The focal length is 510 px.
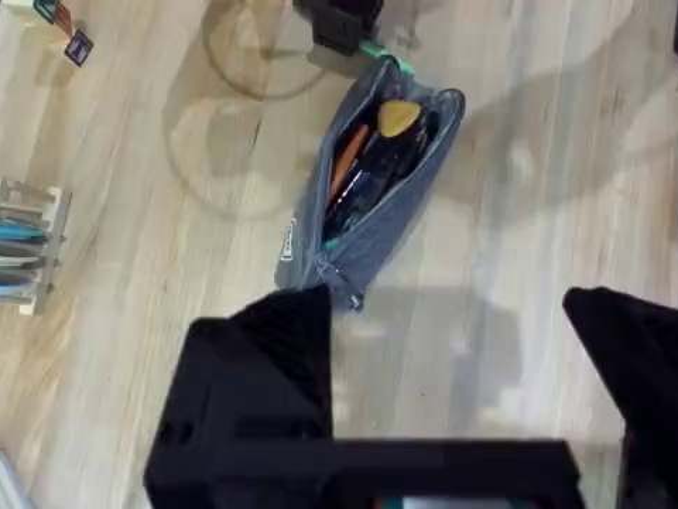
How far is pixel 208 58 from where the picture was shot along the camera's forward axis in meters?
0.53

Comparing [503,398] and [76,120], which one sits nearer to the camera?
[503,398]

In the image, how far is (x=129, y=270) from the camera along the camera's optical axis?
50.1 centimetres

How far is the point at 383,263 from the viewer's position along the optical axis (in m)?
0.48

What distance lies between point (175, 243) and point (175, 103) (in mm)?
145

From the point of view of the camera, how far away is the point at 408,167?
459mm

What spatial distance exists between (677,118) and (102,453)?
2.039 ft

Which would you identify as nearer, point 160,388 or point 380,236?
point 380,236

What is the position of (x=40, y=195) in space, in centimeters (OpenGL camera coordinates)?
(-29.5, 5.8, -50.5)

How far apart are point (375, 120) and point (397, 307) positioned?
17.3cm

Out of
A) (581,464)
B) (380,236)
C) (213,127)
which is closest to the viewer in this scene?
(380,236)

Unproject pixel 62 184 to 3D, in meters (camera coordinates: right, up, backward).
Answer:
(-0.281, 0.071, -0.520)

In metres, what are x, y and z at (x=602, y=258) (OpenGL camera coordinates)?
(0.239, -0.003, -0.471)

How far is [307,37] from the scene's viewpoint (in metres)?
0.53

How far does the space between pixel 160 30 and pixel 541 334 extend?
0.48 metres

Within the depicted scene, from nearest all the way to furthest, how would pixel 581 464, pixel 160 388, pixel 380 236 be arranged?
1. pixel 380 236
2. pixel 581 464
3. pixel 160 388

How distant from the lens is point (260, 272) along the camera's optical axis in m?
0.49

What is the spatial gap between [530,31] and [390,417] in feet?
1.29

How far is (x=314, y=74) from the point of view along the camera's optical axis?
0.52 meters

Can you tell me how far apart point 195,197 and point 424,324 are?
254mm

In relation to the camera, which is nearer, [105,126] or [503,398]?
[503,398]

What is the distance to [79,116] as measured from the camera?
0.53 meters

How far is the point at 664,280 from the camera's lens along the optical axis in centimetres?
46.3
